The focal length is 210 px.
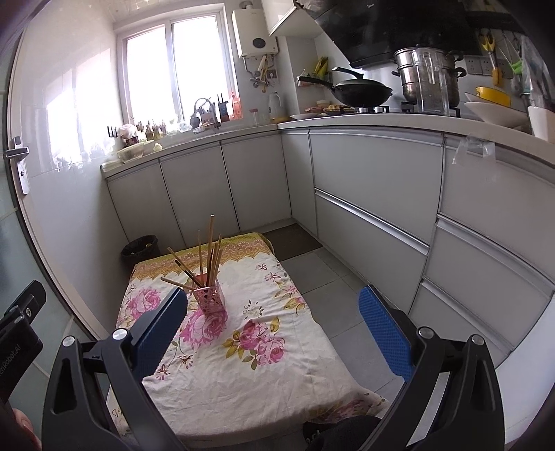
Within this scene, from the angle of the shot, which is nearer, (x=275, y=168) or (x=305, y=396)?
(x=305, y=396)

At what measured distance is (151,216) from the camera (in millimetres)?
1246

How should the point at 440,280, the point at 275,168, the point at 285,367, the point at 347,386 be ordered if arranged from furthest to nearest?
the point at 275,168 > the point at 440,280 > the point at 285,367 > the point at 347,386

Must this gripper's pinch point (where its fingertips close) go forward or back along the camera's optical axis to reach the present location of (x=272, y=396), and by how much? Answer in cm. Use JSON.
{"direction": "forward", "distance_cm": 20.5}

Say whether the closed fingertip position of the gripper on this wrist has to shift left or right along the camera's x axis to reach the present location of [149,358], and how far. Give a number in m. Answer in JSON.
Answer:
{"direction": "left", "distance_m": 0.054}

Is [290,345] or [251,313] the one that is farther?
[251,313]

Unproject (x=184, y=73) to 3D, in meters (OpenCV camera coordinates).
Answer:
(-0.821, -1.440, 1.450)

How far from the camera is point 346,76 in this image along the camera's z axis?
3.947ft

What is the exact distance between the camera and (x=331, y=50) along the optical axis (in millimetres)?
1195

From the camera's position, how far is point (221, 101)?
1.598 m

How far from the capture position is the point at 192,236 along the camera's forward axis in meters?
1.405

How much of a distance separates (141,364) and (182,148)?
4.341 feet

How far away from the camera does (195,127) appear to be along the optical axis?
5.241ft

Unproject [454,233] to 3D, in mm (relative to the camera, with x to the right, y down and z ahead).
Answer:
(478, 10, 415)

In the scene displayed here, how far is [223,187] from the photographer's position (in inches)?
53.34

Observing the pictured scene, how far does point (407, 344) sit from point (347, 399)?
38.7cm

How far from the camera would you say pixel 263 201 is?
4.895 feet

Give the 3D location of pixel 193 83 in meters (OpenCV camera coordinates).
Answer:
(-0.734, -1.337, 1.522)

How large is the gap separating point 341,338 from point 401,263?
0.379m

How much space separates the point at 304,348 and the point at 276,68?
206.3 cm

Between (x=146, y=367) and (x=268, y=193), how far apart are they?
4.767 ft

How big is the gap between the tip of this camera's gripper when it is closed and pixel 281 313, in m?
0.458

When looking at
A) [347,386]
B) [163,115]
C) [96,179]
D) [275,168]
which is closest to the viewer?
[347,386]

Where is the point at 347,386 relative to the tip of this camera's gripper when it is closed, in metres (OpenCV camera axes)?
(0.147, 0.278, 0.194)

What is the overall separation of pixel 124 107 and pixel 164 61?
0.568 meters

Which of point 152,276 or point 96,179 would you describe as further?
point 96,179

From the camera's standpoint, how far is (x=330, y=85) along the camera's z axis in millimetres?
831
